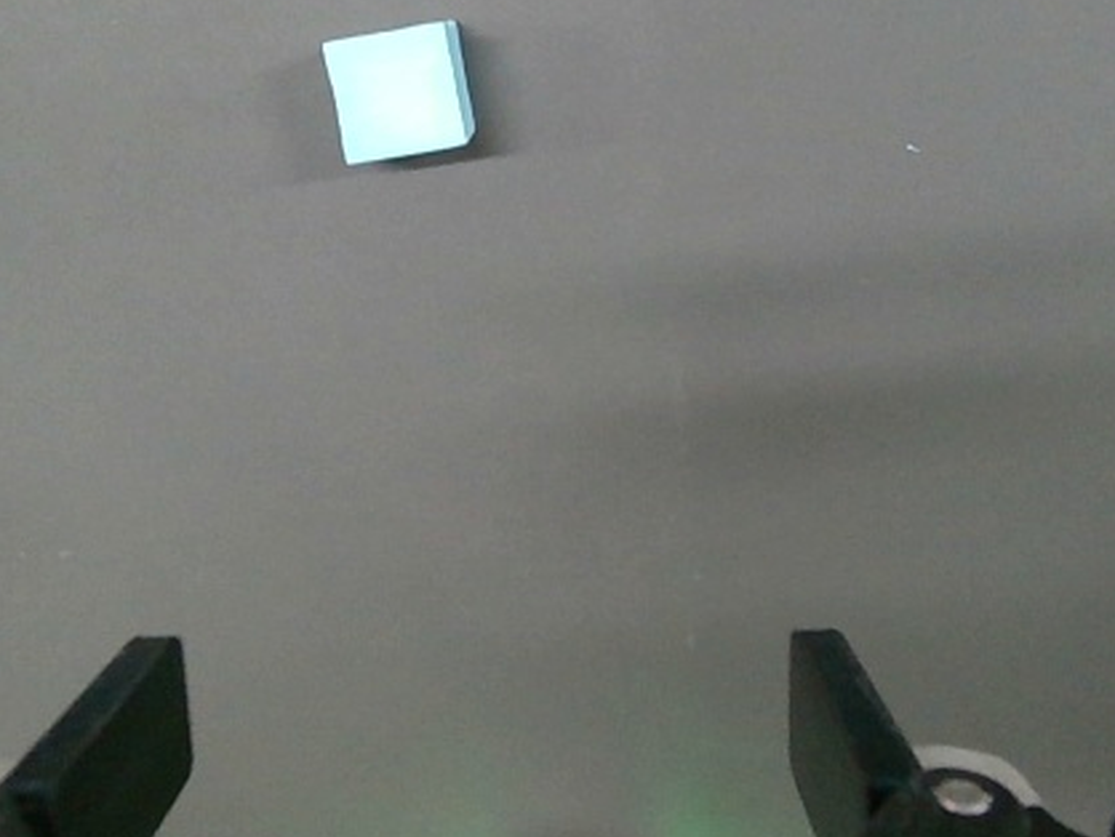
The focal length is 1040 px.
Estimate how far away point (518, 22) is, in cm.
54.7
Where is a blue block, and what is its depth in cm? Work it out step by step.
Location: (398, 83)
Edges: (337, 103), (466, 81)
Span in the image = sqrt((466 - 337)^2 + (103 - 81)^2) = 131 px
Physical span: about 6.3 cm
Distance from the camera = focal length * physical span / span in the image = 1040 * 6.3 / 131 = 50.0 cm
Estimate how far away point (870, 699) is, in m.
0.128
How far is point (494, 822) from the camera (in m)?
0.679
